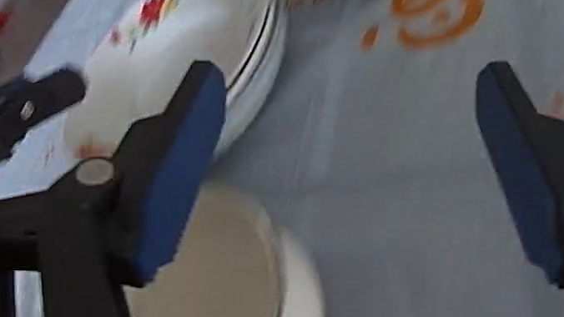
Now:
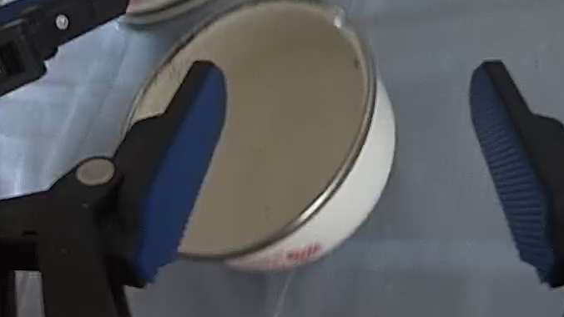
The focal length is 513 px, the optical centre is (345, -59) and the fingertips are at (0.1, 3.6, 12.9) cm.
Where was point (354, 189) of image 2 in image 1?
out of view
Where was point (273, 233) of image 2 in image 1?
out of view
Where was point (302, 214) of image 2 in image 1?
out of view
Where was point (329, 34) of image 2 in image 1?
[252, 232]
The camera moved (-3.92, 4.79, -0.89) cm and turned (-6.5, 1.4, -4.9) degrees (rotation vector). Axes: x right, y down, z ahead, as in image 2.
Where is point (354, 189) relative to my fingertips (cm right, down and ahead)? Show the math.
Same point in image 1: out of view, so can't triangulate
Depth by eye: about 13.4 cm
Right of the camera: about 0.3 cm
Down from the camera: about 7.1 cm
Offset = (right, down, depth) - fingertips = (0.3, 7.1, 13.4) - (0.1, 3.6, 12.9) = (0.2, 3.5, 0.5) cm
Is that point where the fingertips would close? no
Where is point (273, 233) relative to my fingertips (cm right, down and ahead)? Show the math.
Same point in image 1: out of view, so can't triangulate
Depth by eye: about 12.2 cm
Right of the camera: about -2.0 cm
Down from the camera: about 7.9 cm
Offset = (right, down, depth) - fingertips = (-2.0, 7.9, 12.2) - (0.1, 3.6, 12.9) = (-2.1, 4.3, -0.7) cm
Is that point where the fingertips would close? no
